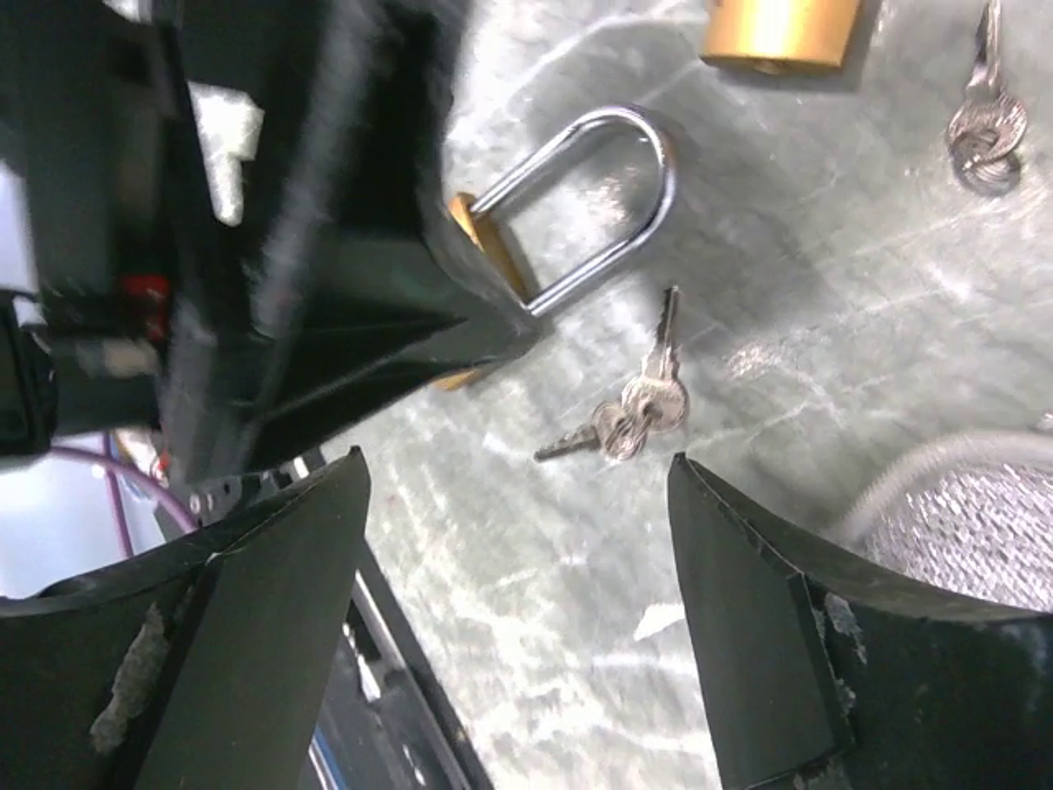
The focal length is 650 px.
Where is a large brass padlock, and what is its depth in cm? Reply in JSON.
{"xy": [586, 270], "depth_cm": 21.2}
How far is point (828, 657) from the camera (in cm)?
6.6
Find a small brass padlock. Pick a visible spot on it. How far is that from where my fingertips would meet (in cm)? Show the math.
Where the fingertips would meet: pixel (515, 472), depth ~ 14.9 cm
Small brass padlock: pixel (774, 37), depth ~ 15.8 cm
Forward = object depth - fingertip depth = 15.8 - 14.9 = 0.9 cm
Right of the fingertips ~ 6.4 cm
Down from the fingertips ~ -10.6 cm
Total distance = sqrt(forward**2 + right**2 + down**2) = sqrt(0.9**2 + 6.4**2 + (-10.6)**2) = 12.4 cm
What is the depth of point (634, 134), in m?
0.20
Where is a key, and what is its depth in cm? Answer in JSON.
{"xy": [655, 395], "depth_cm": 20.2}
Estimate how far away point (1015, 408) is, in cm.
15.0
